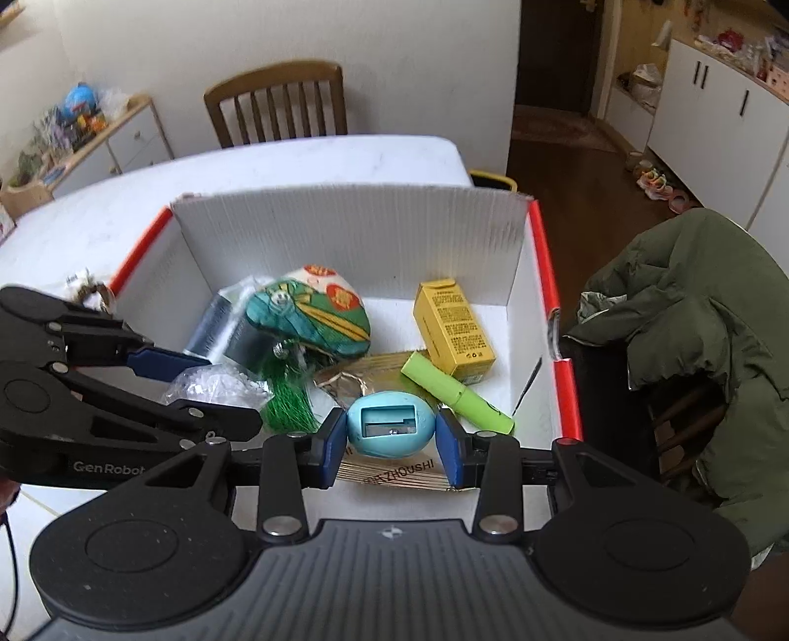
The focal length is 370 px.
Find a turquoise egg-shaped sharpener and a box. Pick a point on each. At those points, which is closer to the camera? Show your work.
Turquoise egg-shaped sharpener: at (387, 423), depth ≈ 14.3 cm
Box: at (458, 348), depth ≈ 23.8 cm
Compare the depths: 14.3 < 23.8
Closer: turquoise egg-shaped sharpener
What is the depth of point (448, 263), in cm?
27.1
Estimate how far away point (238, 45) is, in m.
0.859
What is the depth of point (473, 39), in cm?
86.6
